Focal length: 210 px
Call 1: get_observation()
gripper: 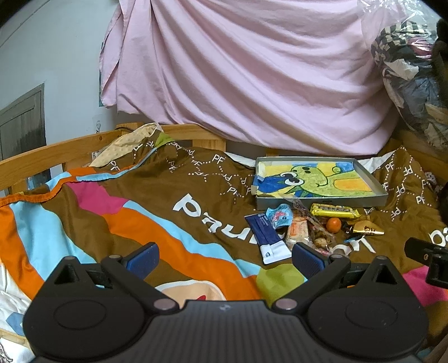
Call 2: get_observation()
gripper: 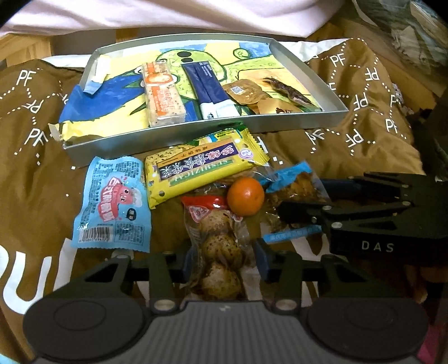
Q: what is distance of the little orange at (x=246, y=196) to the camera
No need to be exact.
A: 167 mm, roughly.
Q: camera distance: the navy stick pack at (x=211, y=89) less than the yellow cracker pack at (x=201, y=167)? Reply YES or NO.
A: NO.
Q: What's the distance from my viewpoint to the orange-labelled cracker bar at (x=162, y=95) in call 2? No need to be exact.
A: Close to 202 mm.
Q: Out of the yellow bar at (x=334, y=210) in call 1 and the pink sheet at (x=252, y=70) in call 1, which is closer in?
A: The yellow bar is nearer the lens.
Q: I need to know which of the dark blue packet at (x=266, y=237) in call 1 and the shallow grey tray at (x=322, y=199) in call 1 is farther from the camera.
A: It would be the shallow grey tray.
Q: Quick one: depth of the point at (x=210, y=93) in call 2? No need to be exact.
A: Roughly 243 mm.
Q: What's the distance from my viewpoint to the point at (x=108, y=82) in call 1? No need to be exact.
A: Around 607 mm.
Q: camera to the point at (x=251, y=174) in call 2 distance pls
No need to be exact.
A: The camera is 177 mm from the point at (x=251, y=174) in call 2.
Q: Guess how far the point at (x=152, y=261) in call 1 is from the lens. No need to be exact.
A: That's 120 mm.
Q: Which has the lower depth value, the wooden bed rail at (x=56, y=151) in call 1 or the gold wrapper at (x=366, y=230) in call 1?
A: The gold wrapper, by the look of it.
